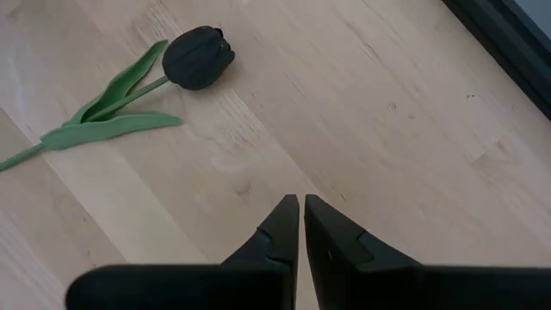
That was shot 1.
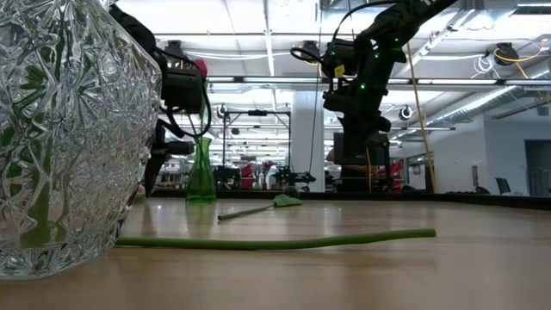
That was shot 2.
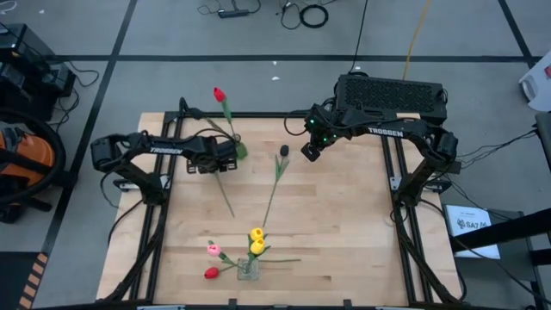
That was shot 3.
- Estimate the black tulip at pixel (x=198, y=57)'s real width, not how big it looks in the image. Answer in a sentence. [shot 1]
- In reality, the black tulip at pixel (x=198, y=57) is 4.4cm wide.
